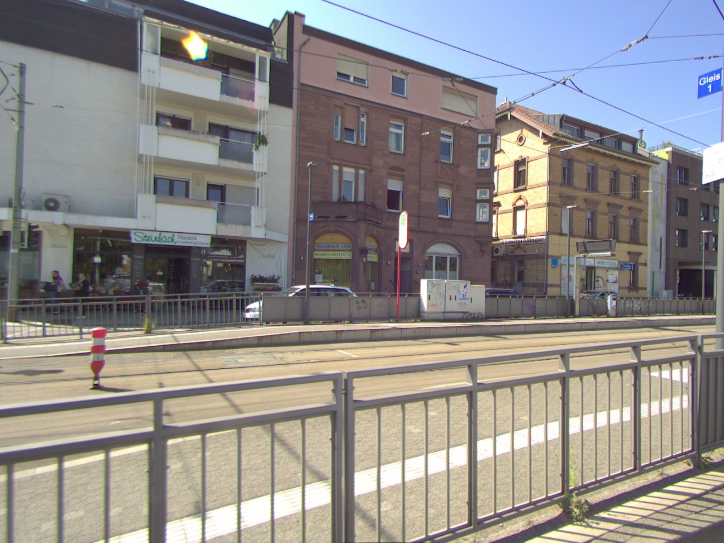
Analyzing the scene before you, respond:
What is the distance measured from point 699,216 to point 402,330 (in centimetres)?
4658

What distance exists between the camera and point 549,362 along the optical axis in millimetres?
9206

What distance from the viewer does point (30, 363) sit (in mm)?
8320

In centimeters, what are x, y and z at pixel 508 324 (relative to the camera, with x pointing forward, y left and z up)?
(1455, -489, -171)

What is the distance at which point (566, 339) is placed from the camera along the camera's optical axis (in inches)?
518

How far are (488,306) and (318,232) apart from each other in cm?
1049

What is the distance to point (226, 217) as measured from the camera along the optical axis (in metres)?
20.5

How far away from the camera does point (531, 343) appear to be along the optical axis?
12.1 meters

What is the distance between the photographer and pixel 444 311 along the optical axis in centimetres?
1585

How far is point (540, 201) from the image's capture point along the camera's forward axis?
33.4 meters

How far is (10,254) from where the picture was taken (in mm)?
15928

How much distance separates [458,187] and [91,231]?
20.3 metres

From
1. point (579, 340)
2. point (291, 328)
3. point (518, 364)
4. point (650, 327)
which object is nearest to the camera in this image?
point (518, 364)

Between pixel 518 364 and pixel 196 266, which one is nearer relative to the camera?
pixel 518 364

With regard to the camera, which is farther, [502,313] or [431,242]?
[431,242]

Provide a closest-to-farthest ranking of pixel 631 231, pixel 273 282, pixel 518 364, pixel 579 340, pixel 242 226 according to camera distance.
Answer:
1. pixel 518 364
2. pixel 579 340
3. pixel 242 226
4. pixel 273 282
5. pixel 631 231

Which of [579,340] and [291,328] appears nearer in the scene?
[291,328]

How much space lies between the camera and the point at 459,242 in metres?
28.8

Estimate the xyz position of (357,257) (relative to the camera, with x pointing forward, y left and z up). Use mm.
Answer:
(23243, 202, 692)

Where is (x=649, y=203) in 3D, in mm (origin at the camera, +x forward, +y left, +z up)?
(39669, -26653, 6013)

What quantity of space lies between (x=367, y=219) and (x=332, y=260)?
2.99 m

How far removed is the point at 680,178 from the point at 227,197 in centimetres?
4333

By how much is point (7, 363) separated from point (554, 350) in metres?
11.2
